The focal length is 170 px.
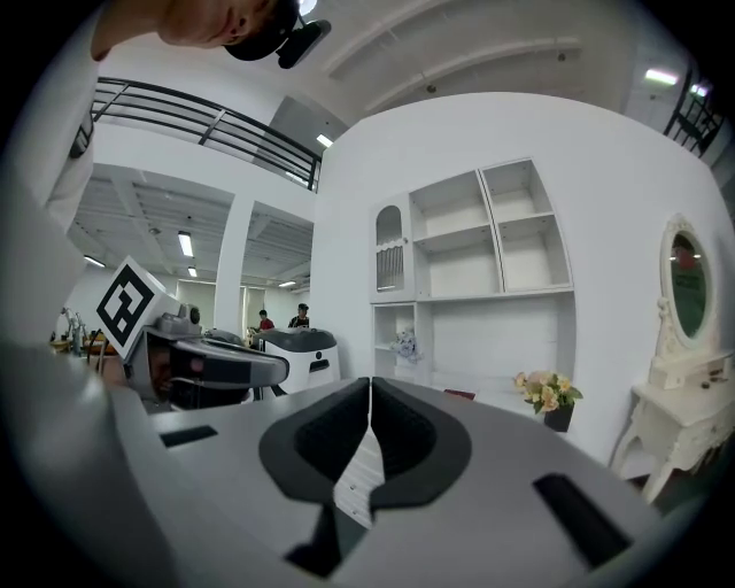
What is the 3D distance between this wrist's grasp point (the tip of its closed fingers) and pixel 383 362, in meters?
1.029

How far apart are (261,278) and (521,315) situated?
7005 millimetres

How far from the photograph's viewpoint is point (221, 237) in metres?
2.523

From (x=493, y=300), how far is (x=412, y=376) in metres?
0.685

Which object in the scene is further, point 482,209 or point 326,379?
point 326,379

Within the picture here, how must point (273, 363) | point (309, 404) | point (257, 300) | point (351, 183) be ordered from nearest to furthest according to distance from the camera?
point (309, 404) < point (273, 363) < point (351, 183) < point (257, 300)

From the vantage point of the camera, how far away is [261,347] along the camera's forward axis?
44.00 inches

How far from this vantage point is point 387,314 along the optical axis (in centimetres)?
113.3

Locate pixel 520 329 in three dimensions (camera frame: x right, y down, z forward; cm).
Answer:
(78.2, 18.0, 72.8)

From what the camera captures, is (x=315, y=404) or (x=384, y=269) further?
(x=384, y=269)

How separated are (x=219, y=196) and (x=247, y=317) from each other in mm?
5718

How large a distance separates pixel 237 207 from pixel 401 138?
1.735 metres

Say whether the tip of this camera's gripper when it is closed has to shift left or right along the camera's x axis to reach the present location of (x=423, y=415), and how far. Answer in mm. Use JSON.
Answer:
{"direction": "right", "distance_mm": 29}

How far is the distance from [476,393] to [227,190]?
2.608 meters

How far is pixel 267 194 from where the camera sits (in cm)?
163.7

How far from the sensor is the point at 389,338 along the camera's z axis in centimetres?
113.3

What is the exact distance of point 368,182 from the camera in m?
1.503

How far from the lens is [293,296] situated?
6339 millimetres

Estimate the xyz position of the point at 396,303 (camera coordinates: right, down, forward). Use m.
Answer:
(0.143, 0.051, 0.936)

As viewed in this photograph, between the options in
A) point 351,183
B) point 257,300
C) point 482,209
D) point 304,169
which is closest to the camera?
point 482,209

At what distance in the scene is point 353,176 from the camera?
5.467 ft

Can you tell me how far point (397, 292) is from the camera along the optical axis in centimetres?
92.3

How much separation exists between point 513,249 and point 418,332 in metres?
0.696

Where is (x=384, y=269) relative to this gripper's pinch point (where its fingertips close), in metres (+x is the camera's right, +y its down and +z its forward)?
(0.087, -0.200, 0.900)

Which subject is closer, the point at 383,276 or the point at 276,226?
the point at 383,276

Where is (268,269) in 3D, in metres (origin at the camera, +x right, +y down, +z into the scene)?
(-3.101, -0.762, 4.789)

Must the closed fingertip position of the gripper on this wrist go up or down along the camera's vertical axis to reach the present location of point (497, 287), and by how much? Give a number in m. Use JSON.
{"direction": "up", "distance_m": 0.090}
